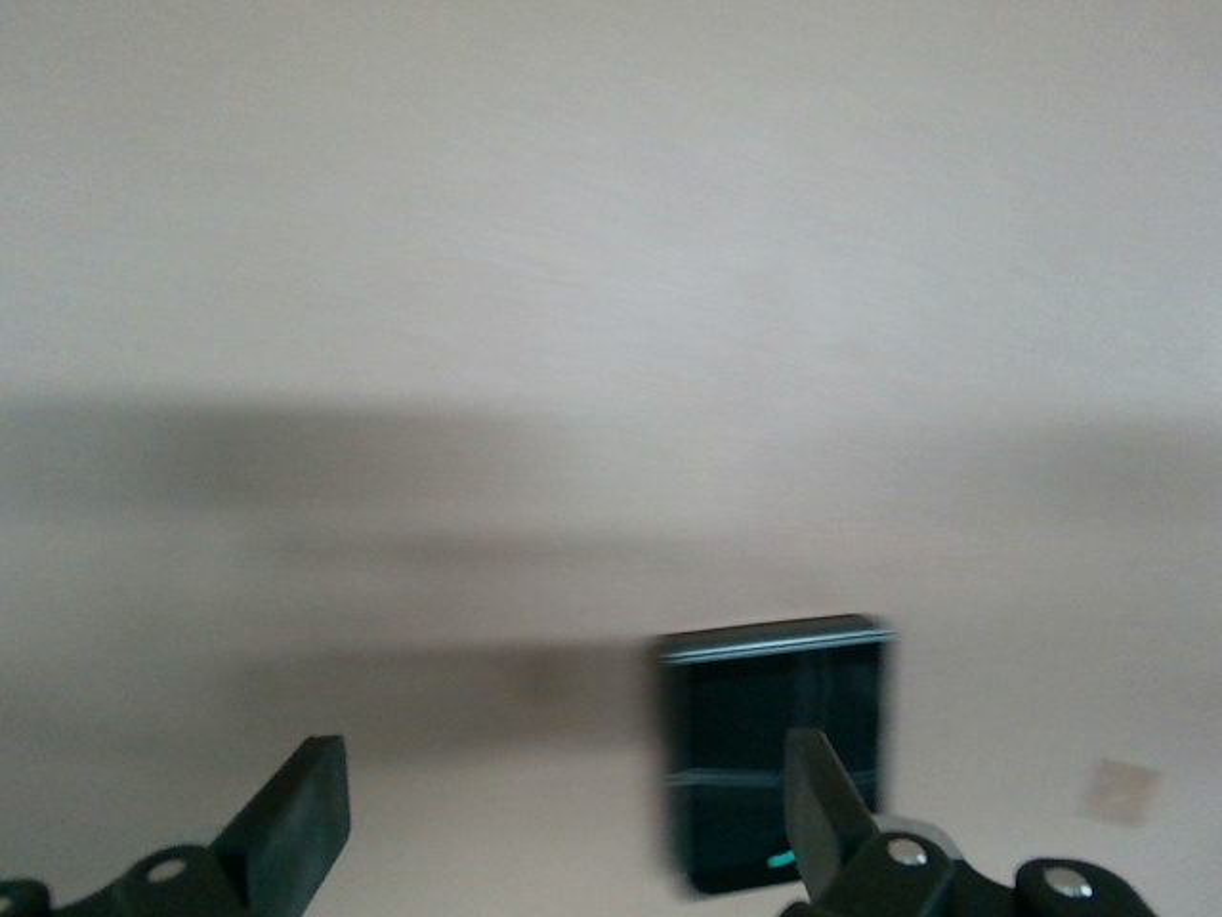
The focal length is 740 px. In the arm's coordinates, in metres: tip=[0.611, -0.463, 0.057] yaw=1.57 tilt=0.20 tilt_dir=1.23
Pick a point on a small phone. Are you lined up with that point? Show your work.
Small phone: pixel (739, 686)
Going straight down, the gripper lands at: (543, 636)
Error right in the picture ≈ 0.062 m
Error up in the picture ≈ -0.020 m
Picture right, in the arm's axes = (cos(yaw), sin(yaw)) = (cos(1.57), sin(1.57)) = (0.001, 1.000)
Picture up, in the arm's axes = (-sin(yaw), cos(yaw)) = (-1.000, 0.001)
Move = error right × picture right + error up × picture up = 0.062 × (0.001, 1.000) + (-0.020) × (-1.000, 0.001) = (0.020, 0.062) m
Target = tip + move = (0.611, -0.463) + (0.020, 0.062) = (0.631, -0.401) m
Length of the move = √(0.020² + 0.062²) = 0.065 m
Lined up (within 0.02 m)? 0.065 ≥ 0.02, so no
